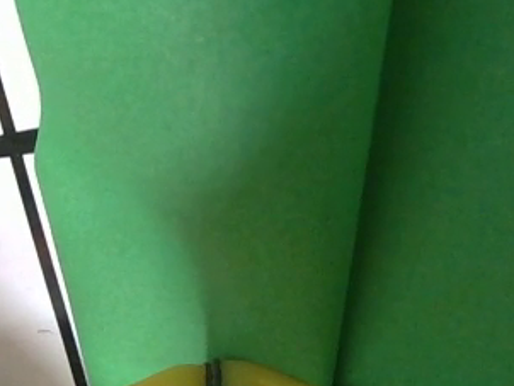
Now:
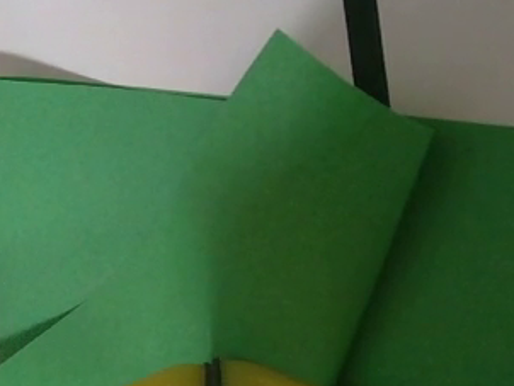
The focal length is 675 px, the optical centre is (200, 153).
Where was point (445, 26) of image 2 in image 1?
out of view
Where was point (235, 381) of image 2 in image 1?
on the gripper
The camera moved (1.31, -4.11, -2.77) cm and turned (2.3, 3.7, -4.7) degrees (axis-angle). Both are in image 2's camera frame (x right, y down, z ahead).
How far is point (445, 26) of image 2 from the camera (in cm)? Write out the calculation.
Match in image 1: out of view, so can't triangulate
Estimated depth ≈ 6.8 cm
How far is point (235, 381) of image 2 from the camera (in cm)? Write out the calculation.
Match in image 1: it moves with the camera, so can't triangulate
Estimated depth ≈ 8.2 cm
